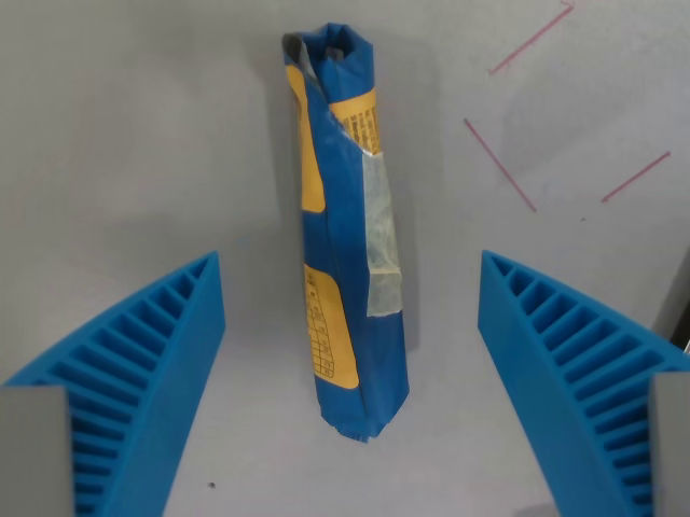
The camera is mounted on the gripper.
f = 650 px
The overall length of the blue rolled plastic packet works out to 6.0 inches.
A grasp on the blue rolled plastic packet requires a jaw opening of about 1.3 inches.
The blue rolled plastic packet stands 1.4 inches high.
